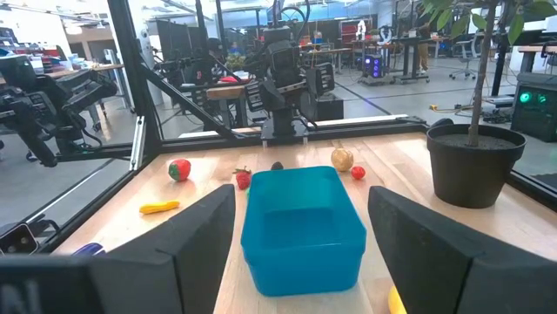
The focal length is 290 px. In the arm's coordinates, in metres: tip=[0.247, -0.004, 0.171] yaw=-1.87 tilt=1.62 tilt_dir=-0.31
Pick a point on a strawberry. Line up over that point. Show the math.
Strawberry: at (242, 174)
Spot straight below the gripper: below the image
Error right in the image ~ -0.088 m
Error up in the image ~ 0.406 m
Image right, in the arm's axes = (cos(yaw), sin(yaw)) = (cos(-1.87), sin(-1.87)) = (-0.295, -0.956)
Image up, in the arm's axes = (-sin(yaw), cos(yaw)) = (0.956, -0.295)
Move = error right * image right + error up * image up = -0.088 * (-0.295, -0.956) + 0.406 * (0.956, -0.295) = (0.414, -0.036) m
Target = tip + move = (0.247, -0.004) + (0.414, -0.036) = (0.661, -0.040) m
Length of the move = sqrt(0.414**2 + (-0.036)**2) = 0.416 m
Lined up before the move (within 0.02 m)? 0.416 >= 0.02, so no
